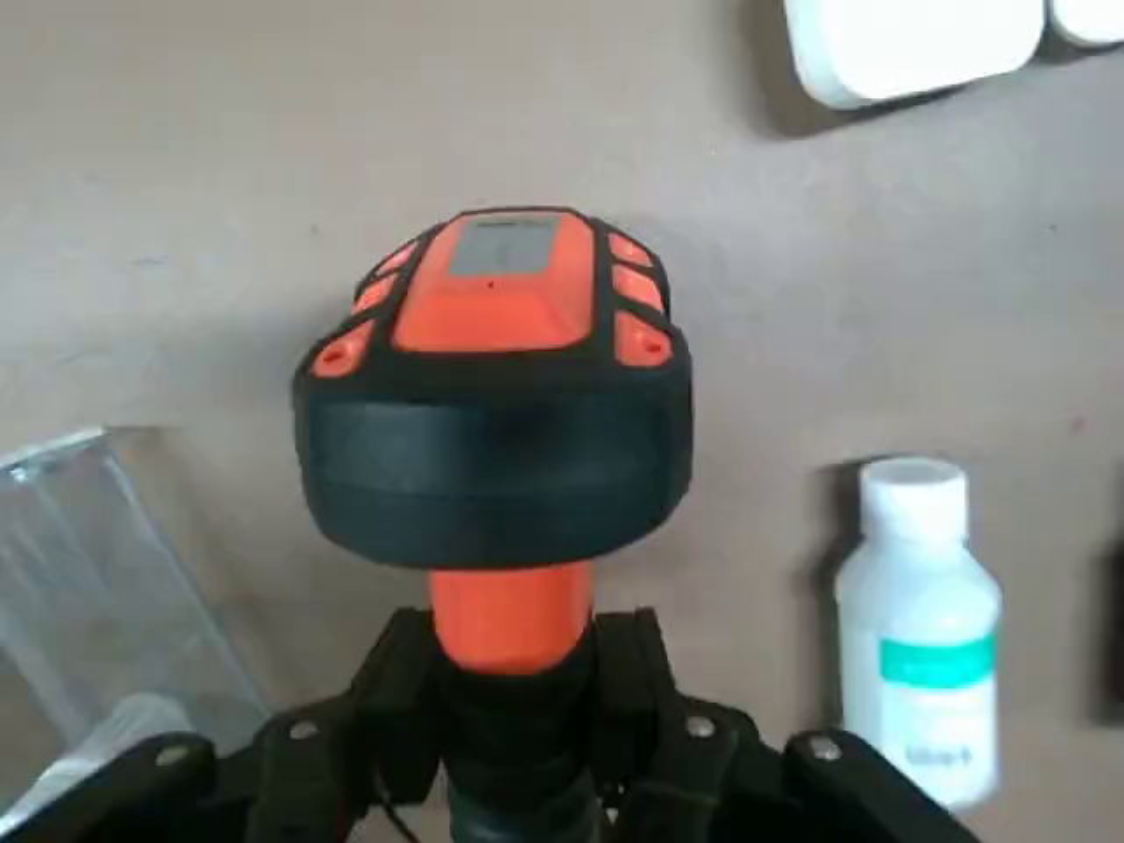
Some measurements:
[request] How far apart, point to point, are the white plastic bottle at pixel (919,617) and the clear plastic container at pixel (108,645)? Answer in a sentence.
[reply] The 3D distance between the white plastic bottle at pixel (919,617) and the clear plastic container at pixel (108,645) comes to 27.4 cm.
